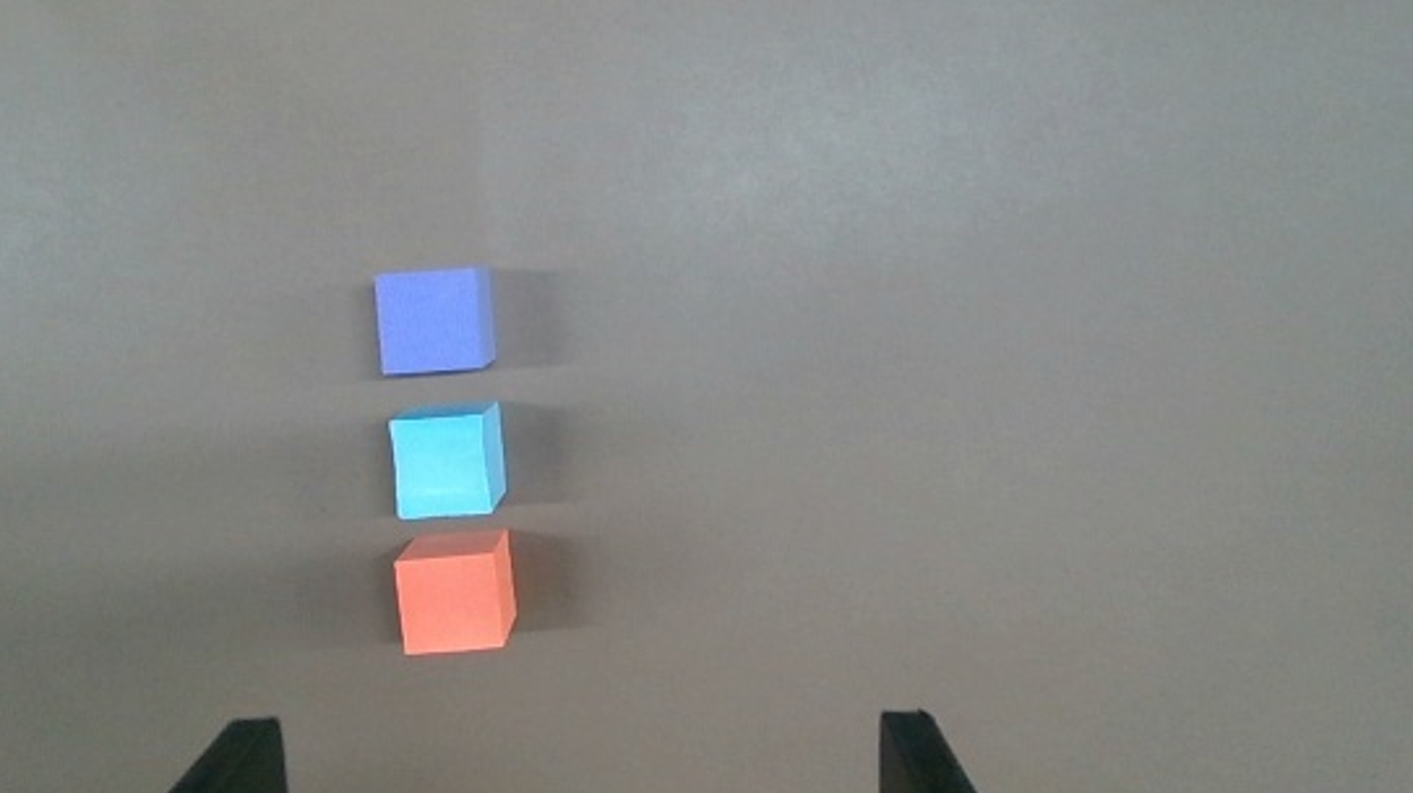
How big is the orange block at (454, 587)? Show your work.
Actual span ≈ 7.3 cm
Opposite edges: (451, 532), (459, 649)
Apparent span = √((459 - 451)² + (649 - 532)²) = 117 px
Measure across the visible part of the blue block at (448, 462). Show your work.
Actual span ≈ 6.5 cm
Opposite edges: (444, 408), (453, 515)
Apparent span = √((453 - 444)² + (515 - 408)²) = 107 px
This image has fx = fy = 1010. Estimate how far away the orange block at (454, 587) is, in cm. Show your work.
Depth = focal length · actual span / apparent span = 1010 · 7.3 / 117 = 63.0 cm
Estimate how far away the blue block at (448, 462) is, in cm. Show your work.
Depth = focal length · actual span / apparent span = 1010 · 6.5 / 107 = 61.4 cm
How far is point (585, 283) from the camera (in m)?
0.655
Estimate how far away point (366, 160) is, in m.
0.646
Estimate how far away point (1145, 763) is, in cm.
69.0
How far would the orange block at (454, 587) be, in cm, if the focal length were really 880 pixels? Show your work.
Depth = focal length · actual span / apparent span = 880 · 7.3 / 117 = 54.9 cm
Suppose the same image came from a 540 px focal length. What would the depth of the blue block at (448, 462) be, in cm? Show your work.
Depth = focal length · actual span / apparent span = 540 · 6.5 / 107 = 32.8 cm
